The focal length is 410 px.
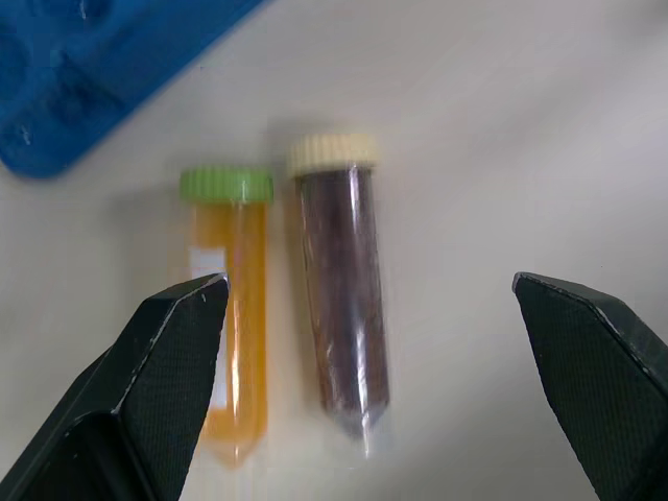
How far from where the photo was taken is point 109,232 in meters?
0.18

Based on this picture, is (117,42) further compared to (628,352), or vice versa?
(117,42)

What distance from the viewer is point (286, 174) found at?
17.7cm

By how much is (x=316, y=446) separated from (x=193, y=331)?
0.402 feet

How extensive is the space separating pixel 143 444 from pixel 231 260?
0.332ft

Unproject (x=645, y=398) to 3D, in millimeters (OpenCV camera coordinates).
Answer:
(46, 21, 60)

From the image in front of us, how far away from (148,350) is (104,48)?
0.406 feet

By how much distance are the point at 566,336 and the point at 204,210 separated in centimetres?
12.7

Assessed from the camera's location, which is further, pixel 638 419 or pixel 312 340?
pixel 312 340

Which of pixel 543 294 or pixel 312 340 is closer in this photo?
pixel 543 294

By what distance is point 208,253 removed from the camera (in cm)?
15.8

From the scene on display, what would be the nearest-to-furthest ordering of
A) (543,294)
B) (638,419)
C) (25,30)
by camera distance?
(638,419) < (543,294) < (25,30)

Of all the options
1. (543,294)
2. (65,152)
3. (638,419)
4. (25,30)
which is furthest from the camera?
(65,152)

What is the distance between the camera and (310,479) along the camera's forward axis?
0.18m

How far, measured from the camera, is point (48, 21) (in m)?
0.14

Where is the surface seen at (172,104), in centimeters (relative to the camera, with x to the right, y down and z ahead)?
(-7.0, -6.4, 17.9)

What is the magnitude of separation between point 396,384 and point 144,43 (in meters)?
0.17

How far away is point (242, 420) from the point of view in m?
0.17

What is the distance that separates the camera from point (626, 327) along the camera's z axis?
0.221 feet

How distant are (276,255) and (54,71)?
0.330 feet

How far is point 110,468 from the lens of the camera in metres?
0.06

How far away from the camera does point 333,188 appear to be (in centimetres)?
15.4

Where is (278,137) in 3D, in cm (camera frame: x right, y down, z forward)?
(-2.4, -4.9, 17.7)
